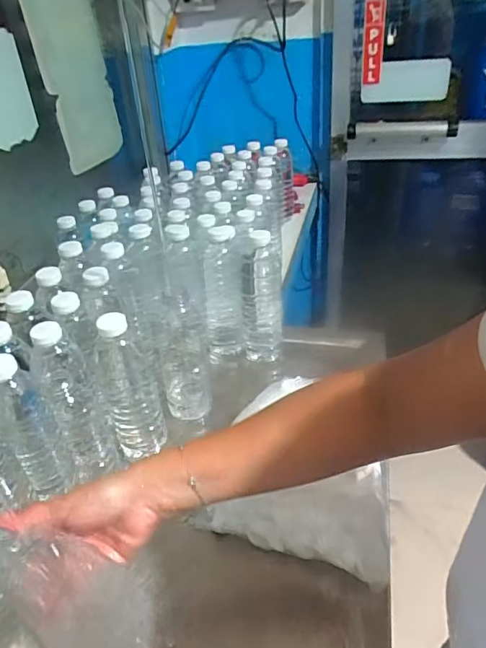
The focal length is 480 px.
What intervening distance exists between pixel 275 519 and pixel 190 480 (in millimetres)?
125

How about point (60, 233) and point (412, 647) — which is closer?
point (60, 233)

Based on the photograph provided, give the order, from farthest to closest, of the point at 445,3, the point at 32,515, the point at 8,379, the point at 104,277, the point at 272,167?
the point at 445,3
the point at 272,167
the point at 104,277
the point at 8,379
the point at 32,515

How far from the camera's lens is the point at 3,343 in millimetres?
520

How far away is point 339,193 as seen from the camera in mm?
1660

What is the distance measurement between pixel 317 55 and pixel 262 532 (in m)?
1.295

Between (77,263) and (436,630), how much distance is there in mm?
1208

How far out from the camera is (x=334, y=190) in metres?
1.620

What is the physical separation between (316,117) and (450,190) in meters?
1.113

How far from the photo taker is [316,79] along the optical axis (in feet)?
4.501

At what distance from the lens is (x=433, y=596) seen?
123.0cm

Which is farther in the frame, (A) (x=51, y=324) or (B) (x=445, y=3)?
(B) (x=445, y=3)

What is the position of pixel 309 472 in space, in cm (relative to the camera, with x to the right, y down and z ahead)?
(5.9, 13.0, 41.9)

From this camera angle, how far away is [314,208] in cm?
149.8

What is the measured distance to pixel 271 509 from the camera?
0.487 metres

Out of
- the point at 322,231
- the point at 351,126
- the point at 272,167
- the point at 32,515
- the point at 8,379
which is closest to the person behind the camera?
the point at 32,515

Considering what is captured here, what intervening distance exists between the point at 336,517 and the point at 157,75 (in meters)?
1.286

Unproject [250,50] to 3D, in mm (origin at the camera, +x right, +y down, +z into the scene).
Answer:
(22, -777, 1358)

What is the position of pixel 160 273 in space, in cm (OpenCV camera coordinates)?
(-13.1, -8.0, 75.7)

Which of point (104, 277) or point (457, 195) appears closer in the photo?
point (104, 277)

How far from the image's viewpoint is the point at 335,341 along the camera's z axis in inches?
30.48

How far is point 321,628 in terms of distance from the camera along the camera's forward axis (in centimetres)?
46.7

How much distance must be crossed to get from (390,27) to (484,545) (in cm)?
228.4
